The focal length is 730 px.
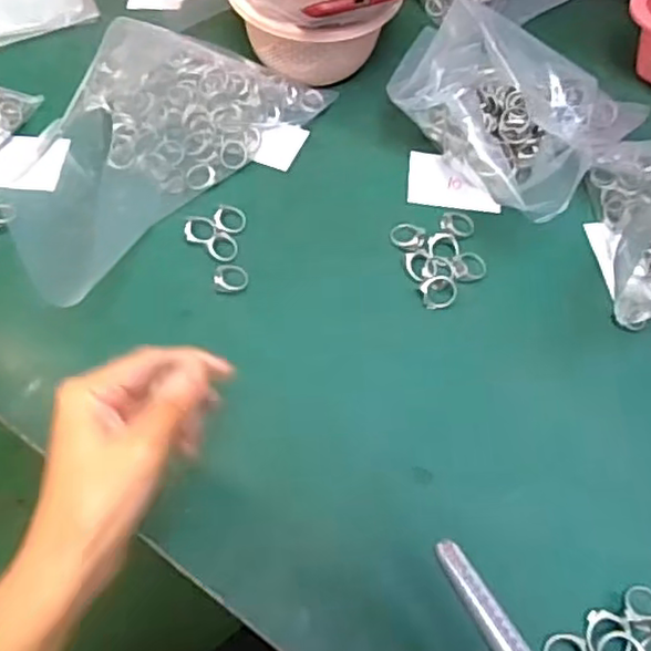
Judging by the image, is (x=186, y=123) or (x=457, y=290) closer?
(x=457, y=290)

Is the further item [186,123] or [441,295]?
[186,123]

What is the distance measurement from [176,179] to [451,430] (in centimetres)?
28.9

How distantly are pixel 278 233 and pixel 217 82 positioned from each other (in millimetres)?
159

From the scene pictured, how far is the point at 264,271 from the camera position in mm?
548

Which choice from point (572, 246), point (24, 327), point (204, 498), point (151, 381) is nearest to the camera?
point (151, 381)

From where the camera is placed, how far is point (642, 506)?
485mm

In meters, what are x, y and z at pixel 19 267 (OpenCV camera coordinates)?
(-0.229, -0.045, 0.542)

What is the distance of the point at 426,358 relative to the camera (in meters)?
0.52

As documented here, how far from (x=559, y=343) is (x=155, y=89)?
0.39 meters

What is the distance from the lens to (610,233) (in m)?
0.58

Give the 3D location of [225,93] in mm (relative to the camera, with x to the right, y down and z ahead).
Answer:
(-87, -202, 613)

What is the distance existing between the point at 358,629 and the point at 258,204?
30.8 centimetres

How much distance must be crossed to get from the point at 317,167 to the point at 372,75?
0.393 ft

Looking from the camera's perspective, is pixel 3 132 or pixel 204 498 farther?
pixel 3 132

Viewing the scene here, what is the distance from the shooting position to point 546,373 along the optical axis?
524 millimetres

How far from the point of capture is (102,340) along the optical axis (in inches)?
20.49

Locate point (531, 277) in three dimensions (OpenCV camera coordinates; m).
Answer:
(0.157, -0.039, 0.559)

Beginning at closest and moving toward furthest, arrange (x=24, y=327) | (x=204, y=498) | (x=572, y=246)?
1. (x=204, y=498)
2. (x=24, y=327)
3. (x=572, y=246)

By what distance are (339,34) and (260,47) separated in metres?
0.09

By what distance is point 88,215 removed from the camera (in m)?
0.56

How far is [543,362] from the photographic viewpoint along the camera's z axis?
0.53 m

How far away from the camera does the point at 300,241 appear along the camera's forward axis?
0.56m
